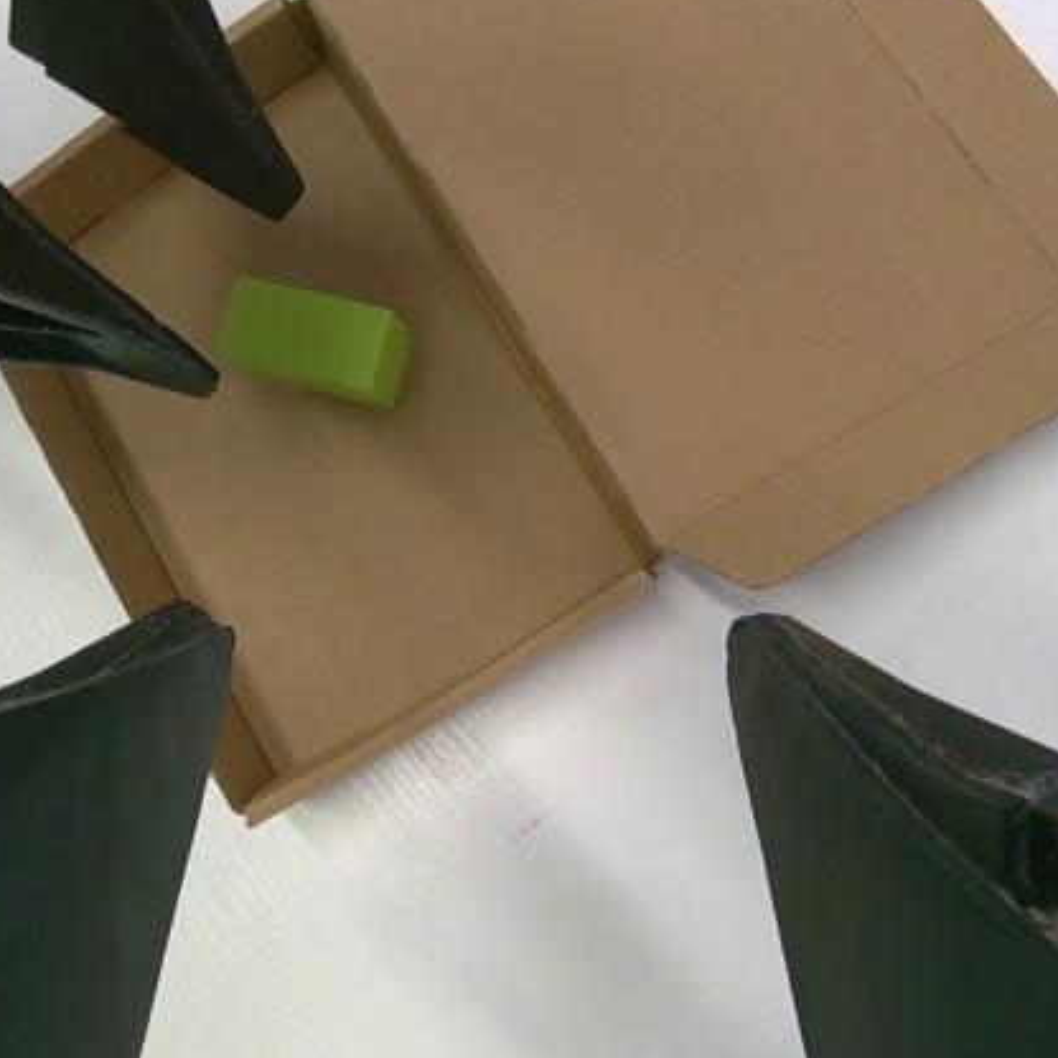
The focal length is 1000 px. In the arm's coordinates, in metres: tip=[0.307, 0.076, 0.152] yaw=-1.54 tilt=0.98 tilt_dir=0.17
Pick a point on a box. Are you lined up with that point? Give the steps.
Box: at (736, 232)
Where the gripper would land, going straight down: (568, 617)
Gap right in the picture: about 0.044 m
Gap up in the picture: about 0.104 m
Picture right, in the arm's axes = (cos(yaw), sin(yaw)) = (cos(-1.54), sin(-1.54)) = (0.031, -1.000)
Picture up, in the arm's axes = (-sin(yaw), cos(yaw)) = (1.000, 0.031)
Move = gap right * picture right + gap up * picture up = 0.044 * (0.031, -1.000) + 0.104 * (1.000, 0.031) = (0.105, -0.041) m
Target = tip + move = (0.307, 0.076) + (0.105, -0.041) = (0.412, 0.035) m
Length of the move = sqrt(0.105^2 + (-0.041)^2) = 0.113 m
Lined up (within 0.02 m)? 0.113 >= 0.02, so no
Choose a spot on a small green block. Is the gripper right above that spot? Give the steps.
Small green block: at (334, 347)
Where the gripper would land, going straight down: (568, 617)
Gap right in the picture: about -0.067 m
Gap up in the picture: about 0.075 m
Picture right, in the arm's axes = (cos(yaw), sin(yaw)) = (cos(-1.54), sin(-1.54)) = (0.031, -1.000)
Picture up, in the arm's axes = (-sin(yaw), cos(yaw)) = (1.000, 0.031)
Move = gap right * picture right + gap up * picture up = -0.067 * (0.031, -1.000) + 0.075 * (1.000, 0.031) = (0.073, 0.069) m
Target = tip + move = (0.307, 0.076) + (0.073, 0.069) = (0.380, 0.145) m
Length of the move = sqrt(0.073^2 + 0.069^2) = 0.100 m
Lined up (within 0.02 m)? 0.100 >= 0.02, so no
